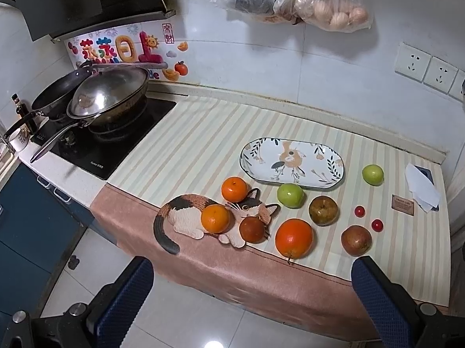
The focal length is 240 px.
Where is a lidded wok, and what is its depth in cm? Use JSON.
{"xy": [107, 97], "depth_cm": 61.2}
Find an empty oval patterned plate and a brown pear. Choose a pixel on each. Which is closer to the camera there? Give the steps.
Empty oval patterned plate: at (332, 178), depth ≈ 60.0 cm
Brown pear: at (323, 210), depth ≈ 50.0 cm
Comparison: 50.0 < 60.0
Answer: brown pear
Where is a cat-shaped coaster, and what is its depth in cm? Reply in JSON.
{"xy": [186, 213], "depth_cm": 56.1}
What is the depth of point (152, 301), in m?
1.11
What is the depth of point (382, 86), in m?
0.57
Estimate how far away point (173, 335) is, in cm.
101.2
